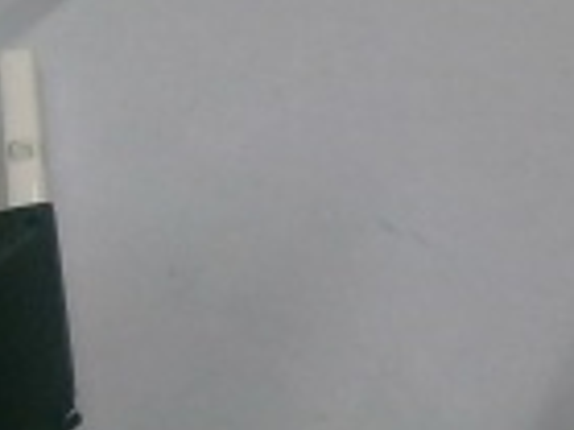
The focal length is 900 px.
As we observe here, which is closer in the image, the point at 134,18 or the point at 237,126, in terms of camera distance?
the point at 237,126

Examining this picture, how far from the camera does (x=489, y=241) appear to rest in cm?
17.7

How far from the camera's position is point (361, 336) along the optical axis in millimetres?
163

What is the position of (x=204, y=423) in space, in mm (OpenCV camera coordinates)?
(-13, 34, 153)

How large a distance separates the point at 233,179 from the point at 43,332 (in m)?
0.100

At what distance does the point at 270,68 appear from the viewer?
207 mm

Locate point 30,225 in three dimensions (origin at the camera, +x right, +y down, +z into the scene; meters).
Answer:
(-0.023, 0.001, 0.087)

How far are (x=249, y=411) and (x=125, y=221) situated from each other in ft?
0.154

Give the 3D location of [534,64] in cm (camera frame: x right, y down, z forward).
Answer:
(6.0, -3.7, 21.1)

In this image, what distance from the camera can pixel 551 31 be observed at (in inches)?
8.58

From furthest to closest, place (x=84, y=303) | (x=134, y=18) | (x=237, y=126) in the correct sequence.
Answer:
(x=134, y=18), (x=237, y=126), (x=84, y=303)

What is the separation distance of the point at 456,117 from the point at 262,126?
4.3cm

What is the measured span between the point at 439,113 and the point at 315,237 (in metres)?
0.045

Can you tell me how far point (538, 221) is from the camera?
0.592 ft

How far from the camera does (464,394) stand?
15.6cm

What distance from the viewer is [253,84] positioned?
7.99 inches

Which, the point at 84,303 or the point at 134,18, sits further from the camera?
the point at 134,18

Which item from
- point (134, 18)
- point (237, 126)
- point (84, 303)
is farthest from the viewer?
point (134, 18)

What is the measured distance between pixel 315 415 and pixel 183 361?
2.5cm

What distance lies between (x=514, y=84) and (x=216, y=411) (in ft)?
0.342

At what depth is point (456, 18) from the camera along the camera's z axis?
220mm

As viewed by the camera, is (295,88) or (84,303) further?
(295,88)

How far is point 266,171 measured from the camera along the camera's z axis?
0.615ft
